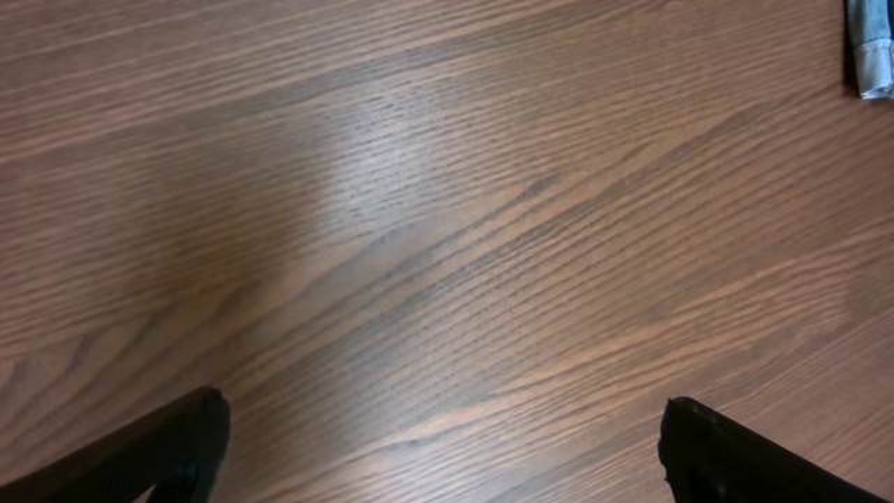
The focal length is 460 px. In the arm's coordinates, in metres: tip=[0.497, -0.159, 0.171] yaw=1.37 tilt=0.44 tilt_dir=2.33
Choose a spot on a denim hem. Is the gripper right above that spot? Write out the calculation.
Denim hem: at (873, 53)
Spot straight below the gripper: (367, 281)
Offset right in the image ≈ 0.359 m
Offset up in the image ≈ 0.157 m
Image right, in the arm's axes = (cos(yaw), sin(yaw)) = (cos(1.37), sin(1.37)) = (0.199, 0.980)
Image up, in the arm's axes = (-sin(yaw), cos(yaw)) = (-0.980, 0.199)
Move = offset right × image right + offset up × image up = 0.359 × (0.199, 0.980) + 0.157 × (-0.980, 0.199) = (-0.082, 0.383) m
Goal = tip + move = (0.497, -0.159) + (-0.082, 0.383) = (0.415, 0.224) m
Distance to move = √((-0.082)² + 0.383²) = 0.392 m
Lined up (within 0.02 m)? 0.392 ≥ 0.02, so no
